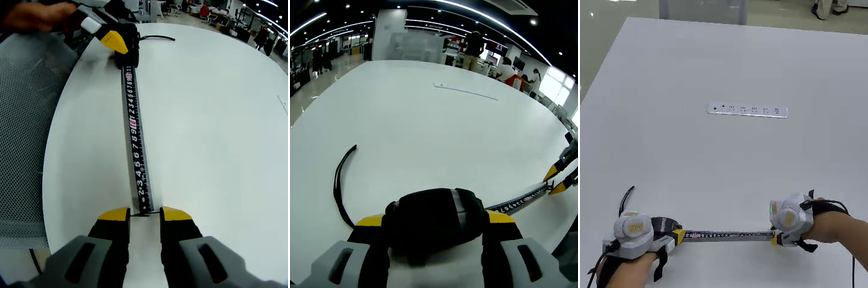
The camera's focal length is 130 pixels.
Q1. From where this photo was taken, how far away is the case at x=436, y=219? (Unit: m) Answer in a sentence.
A1. The case at x=436, y=219 appears at a camera distance of 0.069 meters.

Q2. Does point x=451, y=118 lie beyond 0.2 meters of the camera? (yes/no)
A2. Yes

Q3. I'd like the distance from the camera to point x=336, y=160. (Unit: m) Answer in a sentence.
A3. The camera sees point x=336, y=160 at a depth of 0.168 meters.

Q4. Estimate the true distance between point x=490, y=187 and the case at x=436, y=219. (Unit: m) Answer in a sentence.
A4. Measured point to point, point x=490, y=187 and the case at x=436, y=219 are 0.141 meters apart.

Q5. I'm trying to tell which is farther from the camera, point x=490, y=187 or point x=481, y=129. Answer in a sentence.
A5. Of the two, point x=490, y=187 and point x=481, y=129, the farther is point x=481, y=129.

Q6. Work out how far point x=394, y=154 is from the camera's viewpoint. (Unit: m) Answer in a sentence.
A6. Point x=394, y=154 lies at roughly 0.196 meters from the camera.

Q7. How far away does point x=422, y=179 sit from the point where this was shot? (Unit: m) Answer in a sentence.
A7. The range from the camera to point x=422, y=179 is 0.173 meters.

Q8. From this vantage point, how far off is point x=520, y=209? (Unit: m) Answer in a sentence.
A8. From the look of it, point x=520, y=209 is 0.152 meters from the camera.

